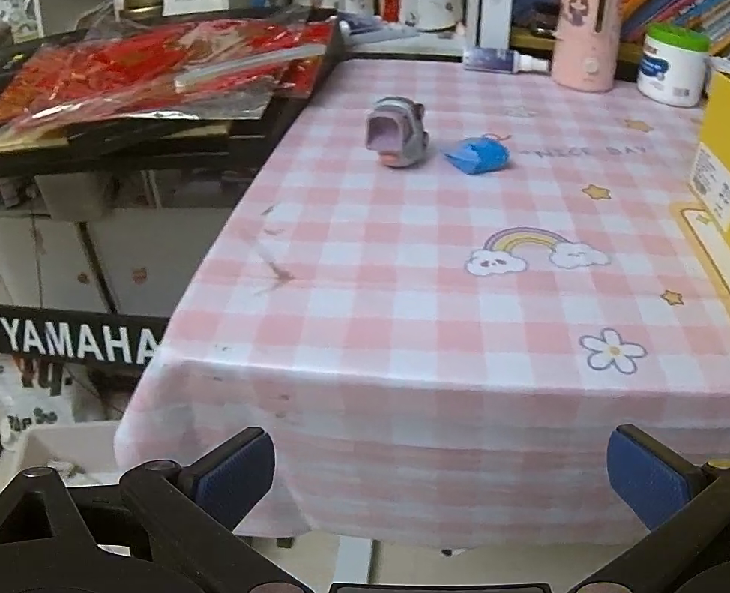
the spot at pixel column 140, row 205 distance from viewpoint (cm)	110.0
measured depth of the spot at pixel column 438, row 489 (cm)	35.9
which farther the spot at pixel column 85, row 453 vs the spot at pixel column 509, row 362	spot at pixel column 85, row 453
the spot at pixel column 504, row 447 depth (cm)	32.5
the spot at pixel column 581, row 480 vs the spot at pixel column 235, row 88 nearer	spot at pixel column 581, row 480
